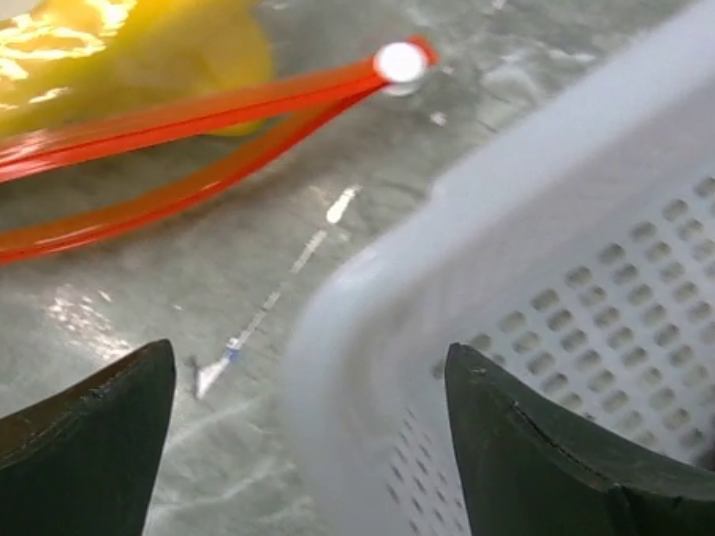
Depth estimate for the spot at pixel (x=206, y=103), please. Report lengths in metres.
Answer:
approximately 0.188m
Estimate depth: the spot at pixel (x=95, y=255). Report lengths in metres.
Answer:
approximately 0.243m
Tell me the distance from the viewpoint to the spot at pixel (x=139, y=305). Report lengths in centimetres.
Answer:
approximately 24.2cm
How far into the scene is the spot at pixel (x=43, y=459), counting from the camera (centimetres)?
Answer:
approximately 8.1cm
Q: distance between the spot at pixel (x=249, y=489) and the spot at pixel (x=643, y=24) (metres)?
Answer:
approximately 0.246m
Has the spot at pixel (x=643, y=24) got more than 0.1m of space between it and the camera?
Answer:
yes
